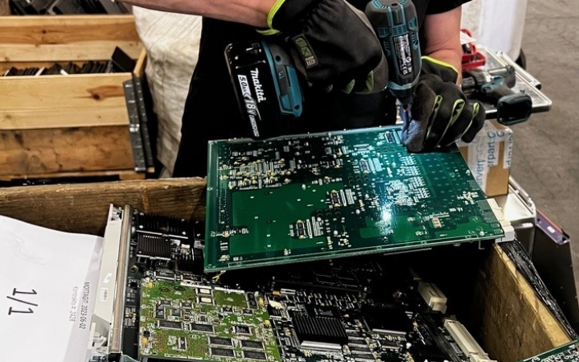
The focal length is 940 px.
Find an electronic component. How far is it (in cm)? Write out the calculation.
Position in the image: (337, 199)
Edge pixels: (209, 201), (484, 196)
Apparent span = √((484 − 209)² + (201 − 196)²) = 275 px
Physical span ≈ 34.6 cm
Depth = focal length × physical span / apparent span = 940 × 34.6 / 275 = 118.3 cm
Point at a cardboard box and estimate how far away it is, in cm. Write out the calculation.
Position in the image: (490, 158)
Edge pixels: (489, 121), (491, 196)
Apparent span = √((491 − 489)² + (196 − 121)²) = 75 px
Physical span ≈ 13.0 cm
Depth = focal length × physical span / apparent span = 940 × 13.0 / 75 = 162.9 cm
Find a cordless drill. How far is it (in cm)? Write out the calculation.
Position in the image: (498, 93)
Edge pixels: (466, 71), (530, 116)
Apparent span = √((530 − 466)² + (116 − 71)²) = 78 px
Physical span ≈ 13.8 cm
Depth = focal length × physical span / apparent span = 940 × 13.8 / 78 = 166.3 cm
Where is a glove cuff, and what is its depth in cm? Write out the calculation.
Position in the image: (440, 69)
Edge pixels: (422, 60), (457, 77)
Apparent span = √((457 − 422)² + (77 − 60)²) = 39 px
Physical span ≈ 5.8 cm
Depth = focal length × physical span / apparent span = 940 × 5.8 / 39 = 139.8 cm
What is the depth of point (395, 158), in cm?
125.1
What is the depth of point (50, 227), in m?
1.251
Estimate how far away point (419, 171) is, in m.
1.226
